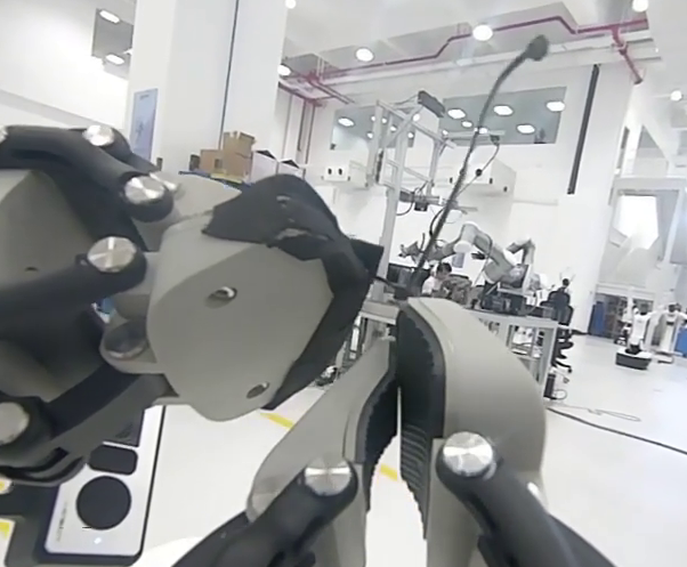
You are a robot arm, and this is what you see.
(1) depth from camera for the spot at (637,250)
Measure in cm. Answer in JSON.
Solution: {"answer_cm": 603.2}
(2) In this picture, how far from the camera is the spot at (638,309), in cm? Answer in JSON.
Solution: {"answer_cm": 613.7}
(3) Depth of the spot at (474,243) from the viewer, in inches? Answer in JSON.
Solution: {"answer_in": 145.8}
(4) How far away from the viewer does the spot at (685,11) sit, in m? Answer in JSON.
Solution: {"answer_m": 4.500}
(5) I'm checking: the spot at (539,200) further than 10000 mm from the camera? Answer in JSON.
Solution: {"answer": false}
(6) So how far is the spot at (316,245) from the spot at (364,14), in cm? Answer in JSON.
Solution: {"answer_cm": 705.1}
